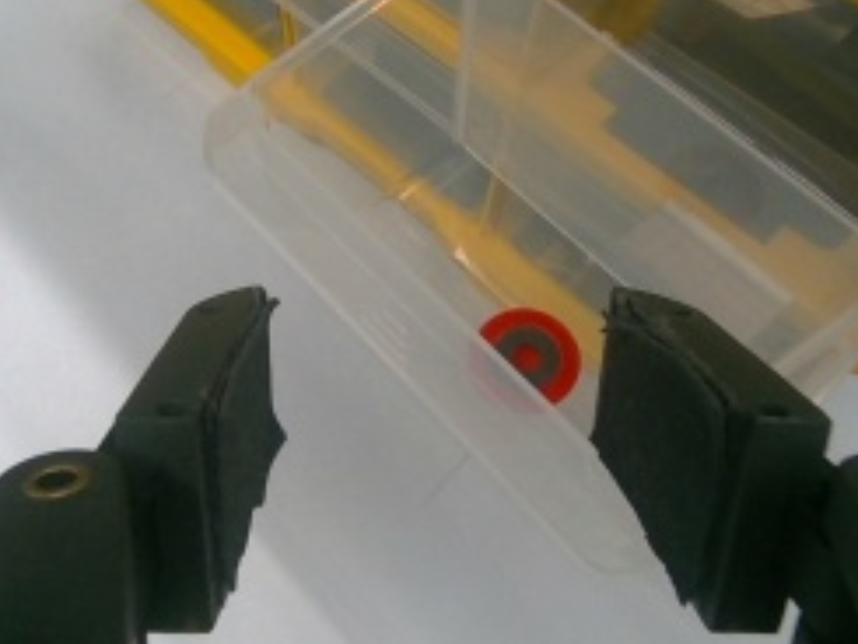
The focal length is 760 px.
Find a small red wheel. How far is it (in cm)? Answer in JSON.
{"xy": [523, 334], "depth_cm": 20.9}
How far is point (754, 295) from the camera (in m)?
0.176
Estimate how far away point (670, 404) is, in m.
0.087
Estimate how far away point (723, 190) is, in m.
0.164
